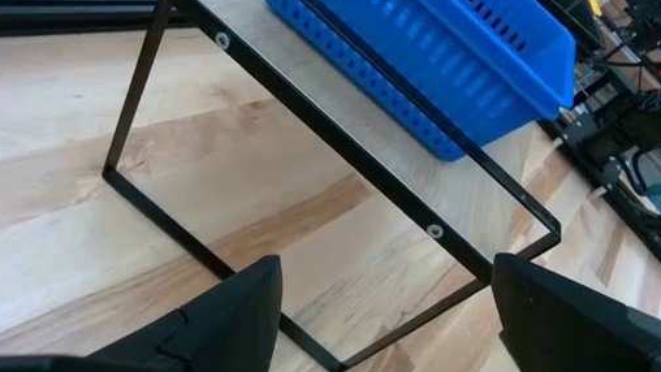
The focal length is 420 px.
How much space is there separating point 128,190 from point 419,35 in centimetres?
20.8

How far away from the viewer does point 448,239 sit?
19.2cm

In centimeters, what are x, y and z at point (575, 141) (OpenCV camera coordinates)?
(42.5, -7.8, 71.0)

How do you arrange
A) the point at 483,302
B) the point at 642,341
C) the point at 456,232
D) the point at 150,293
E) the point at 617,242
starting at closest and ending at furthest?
1. the point at 642,341
2. the point at 456,232
3. the point at 150,293
4. the point at 483,302
5. the point at 617,242

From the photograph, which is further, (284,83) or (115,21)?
(115,21)

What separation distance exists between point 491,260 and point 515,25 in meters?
0.163

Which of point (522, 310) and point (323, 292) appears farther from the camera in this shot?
point (323, 292)

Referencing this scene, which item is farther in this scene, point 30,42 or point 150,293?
point 30,42

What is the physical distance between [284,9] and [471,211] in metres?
0.137

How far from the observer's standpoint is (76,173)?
272mm

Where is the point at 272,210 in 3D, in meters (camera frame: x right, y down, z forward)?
(-0.045, 0.019, 0.332)

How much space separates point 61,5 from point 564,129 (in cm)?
73.1

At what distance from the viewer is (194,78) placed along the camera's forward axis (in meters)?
0.368

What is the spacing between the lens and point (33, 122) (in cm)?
27.6

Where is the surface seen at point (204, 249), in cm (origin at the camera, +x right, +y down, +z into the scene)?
(-8.4, 4.2, 28.4)

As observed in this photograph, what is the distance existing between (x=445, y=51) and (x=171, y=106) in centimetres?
23.6

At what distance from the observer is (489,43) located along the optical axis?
0.169 m

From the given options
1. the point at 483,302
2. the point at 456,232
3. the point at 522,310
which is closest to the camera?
the point at 522,310

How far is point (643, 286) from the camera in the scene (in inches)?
23.36

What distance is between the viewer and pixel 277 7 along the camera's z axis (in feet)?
0.708

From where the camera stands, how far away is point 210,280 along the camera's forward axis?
0.906 feet

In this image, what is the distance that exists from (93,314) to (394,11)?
8.69 inches

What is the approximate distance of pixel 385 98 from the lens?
0.212m
